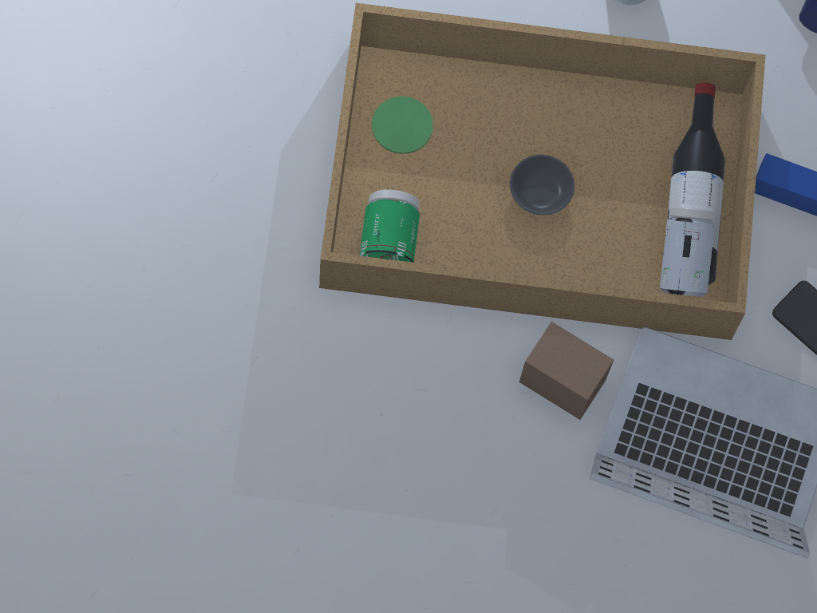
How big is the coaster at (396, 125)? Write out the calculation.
Physical span ≈ 9.0 cm
Edge pixels: (372, 125), (432, 125)
Span in pixels = 432 − 372 = 60 px
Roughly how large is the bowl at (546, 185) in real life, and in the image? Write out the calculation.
Physical span ≈ 9.3 cm
Edge pixels: (510, 185), (574, 185)
Span in pixels = 574 − 510 = 64 px
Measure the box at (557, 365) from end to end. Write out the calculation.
Physical span ≈ 10.8 cm
Edge pixels: (533, 350), (598, 391)
Span in pixels = √((598 − 533)² + (391 − 350)²) = 77 px
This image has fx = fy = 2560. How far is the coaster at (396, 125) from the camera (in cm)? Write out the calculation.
Distance = focal length × physical span ÷ span in pixels = 2560 × 9.0 ÷ 60 = 384.0 cm
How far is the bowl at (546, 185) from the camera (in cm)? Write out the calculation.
Distance = focal length × physical span ÷ span in pixels = 2560 × 9.3 ÷ 64 = 372.0 cm
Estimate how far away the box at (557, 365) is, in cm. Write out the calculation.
Distance = focal length × physical span ÷ span in pixels = 2560 × 10.8 ÷ 77 = 359.1 cm
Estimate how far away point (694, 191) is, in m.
3.68
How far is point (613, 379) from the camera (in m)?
3.67
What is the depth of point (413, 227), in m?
3.66
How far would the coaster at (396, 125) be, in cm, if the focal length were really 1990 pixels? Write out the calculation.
Distance = focal length × physical span ÷ span in pixels = 1990 × 9.0 ÷ 60 = 298.5 cm
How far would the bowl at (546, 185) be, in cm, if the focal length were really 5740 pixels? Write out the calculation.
Distance = focal length × physical span ÷ span in pixels = 5740 × 9.3 ÷ 64 = 834.1 cm
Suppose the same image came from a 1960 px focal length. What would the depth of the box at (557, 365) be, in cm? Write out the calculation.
Distance = focal length × physical span ÷ span in pixels = 1960 × 10.8 ÷ 77 = 274.9 cm
